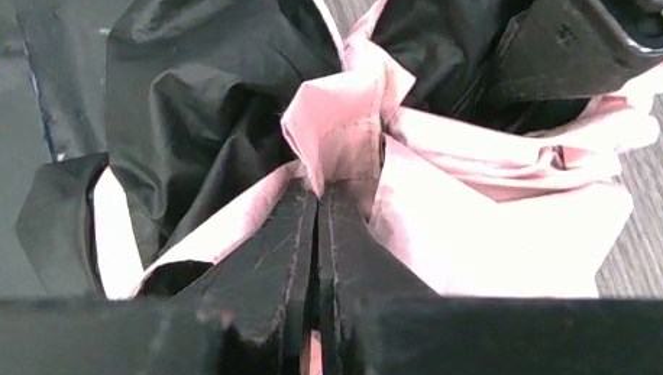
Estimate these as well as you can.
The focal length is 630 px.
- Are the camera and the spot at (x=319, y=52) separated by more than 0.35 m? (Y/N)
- N
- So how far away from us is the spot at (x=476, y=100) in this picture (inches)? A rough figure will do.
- 6 in
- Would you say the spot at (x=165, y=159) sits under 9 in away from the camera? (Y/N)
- Y
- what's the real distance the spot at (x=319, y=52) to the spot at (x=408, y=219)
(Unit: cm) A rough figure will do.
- 4 cm
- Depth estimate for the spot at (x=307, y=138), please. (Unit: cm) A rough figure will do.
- 13 cm
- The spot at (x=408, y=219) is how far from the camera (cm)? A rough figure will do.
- 13 cm
